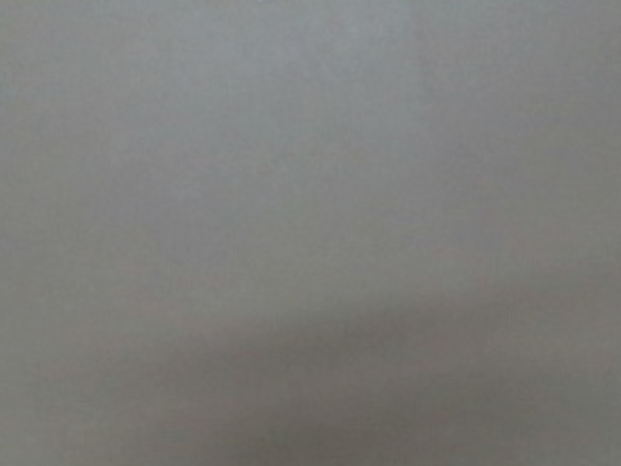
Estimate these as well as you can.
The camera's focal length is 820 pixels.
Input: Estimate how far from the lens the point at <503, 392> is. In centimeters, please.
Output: Approx. 59.0 cm
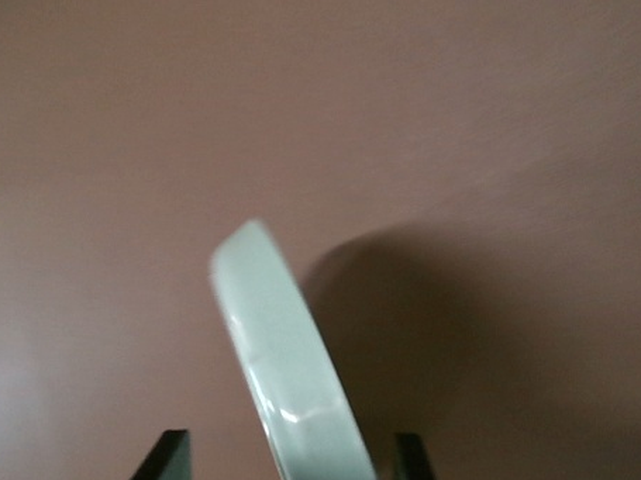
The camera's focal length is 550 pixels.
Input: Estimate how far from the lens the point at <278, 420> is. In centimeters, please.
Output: Approx. 13.3 cm
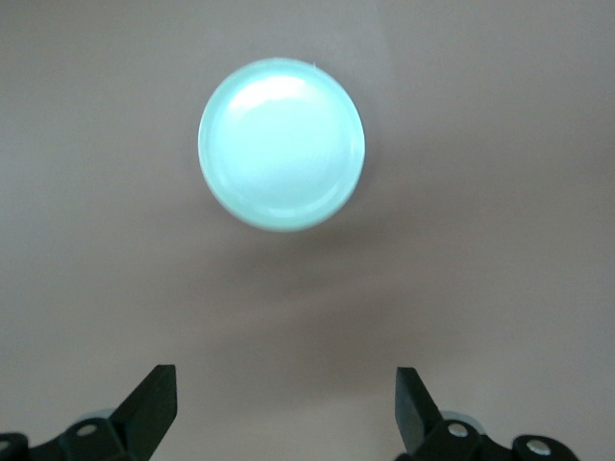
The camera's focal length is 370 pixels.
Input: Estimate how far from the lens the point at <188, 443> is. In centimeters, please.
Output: Approx. 56.1 cm
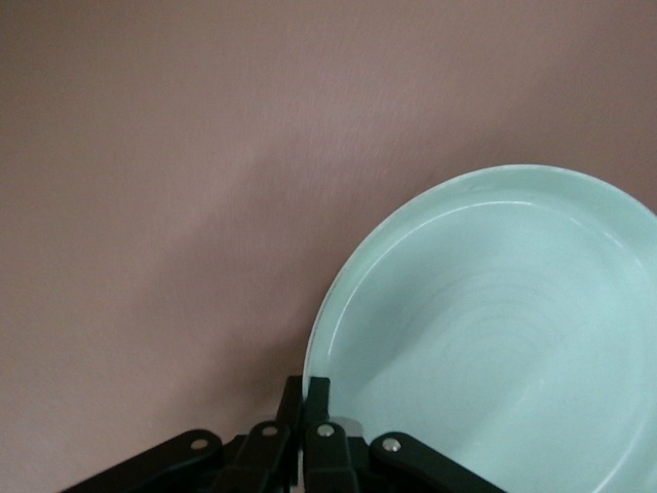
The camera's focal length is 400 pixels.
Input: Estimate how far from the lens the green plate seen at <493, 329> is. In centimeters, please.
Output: Approx. 17.4 cm
